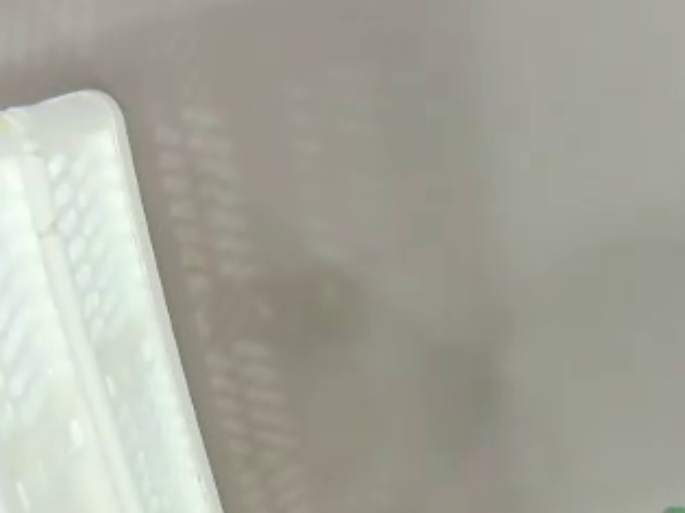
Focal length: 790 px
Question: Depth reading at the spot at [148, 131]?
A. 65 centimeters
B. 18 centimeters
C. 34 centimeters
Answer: C

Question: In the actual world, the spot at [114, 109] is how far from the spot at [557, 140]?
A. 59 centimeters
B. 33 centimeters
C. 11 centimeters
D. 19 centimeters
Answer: D

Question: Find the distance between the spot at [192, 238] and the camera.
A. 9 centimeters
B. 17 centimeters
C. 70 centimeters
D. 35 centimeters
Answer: D

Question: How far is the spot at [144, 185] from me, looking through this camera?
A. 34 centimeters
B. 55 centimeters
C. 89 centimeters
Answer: A

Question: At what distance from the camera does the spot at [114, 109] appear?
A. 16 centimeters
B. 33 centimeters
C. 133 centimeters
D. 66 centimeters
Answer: B

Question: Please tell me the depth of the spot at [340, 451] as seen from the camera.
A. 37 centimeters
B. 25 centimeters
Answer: A

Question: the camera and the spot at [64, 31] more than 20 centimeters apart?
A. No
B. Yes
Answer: B

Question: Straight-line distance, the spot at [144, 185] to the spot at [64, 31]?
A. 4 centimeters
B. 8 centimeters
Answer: B

